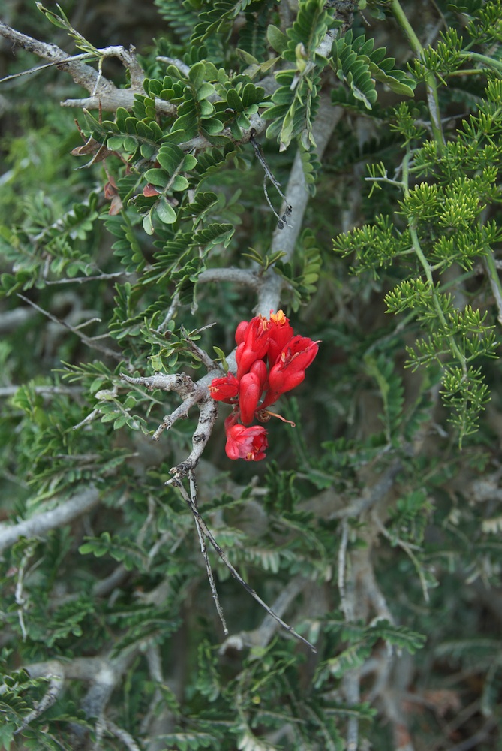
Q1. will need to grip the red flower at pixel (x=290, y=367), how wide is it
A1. 1.0 centimetres.

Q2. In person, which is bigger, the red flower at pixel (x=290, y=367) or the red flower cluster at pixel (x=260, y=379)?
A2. The red flower cluster.

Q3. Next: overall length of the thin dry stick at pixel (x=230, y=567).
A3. 6.4 centimetres.

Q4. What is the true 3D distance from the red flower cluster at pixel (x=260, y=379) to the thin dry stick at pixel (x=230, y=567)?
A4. 5.6 centimetres.

